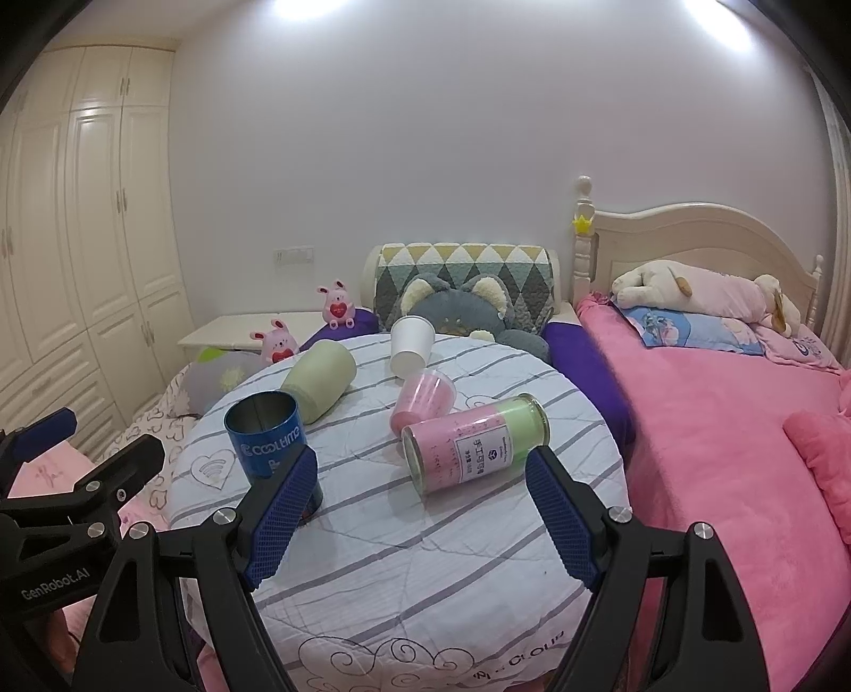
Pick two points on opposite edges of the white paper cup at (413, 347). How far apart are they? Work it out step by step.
Actual size ~ 6.0 cm
Endpoints: (391, 346), (431, 348)
Size in the image = sqrt((431 - 391)**2 + (348 - 346)**2) = 40 px
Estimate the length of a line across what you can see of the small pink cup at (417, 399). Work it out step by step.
Actual size ~ 7.4 cm
Endpoints: (393, 410), (453, 383)
Size in the image = sqrt((453 - 393)**2 + (410 - 383)**2) = 66 px
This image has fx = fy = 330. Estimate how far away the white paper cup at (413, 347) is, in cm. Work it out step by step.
Depth = focal length * actual size / size in the image = 330 * 6.0 / 40 = 49.5 cm
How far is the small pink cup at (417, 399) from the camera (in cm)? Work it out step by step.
Depth = focal length * actual size / size in the image = 330 * 7.4 / 66 = 37.0 cm
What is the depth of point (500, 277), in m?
1.11
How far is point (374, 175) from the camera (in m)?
1.20
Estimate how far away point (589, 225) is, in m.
1.03
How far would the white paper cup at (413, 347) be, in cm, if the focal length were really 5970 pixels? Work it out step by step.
Depth = focal length * actual size / size in the image = 5970 * 6.0 / 40 = 895.5 cm
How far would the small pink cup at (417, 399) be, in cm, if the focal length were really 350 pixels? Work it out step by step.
Depth = focal length * actual size / size in the image = 350 * 7.4 / 66 = 39.2 cm
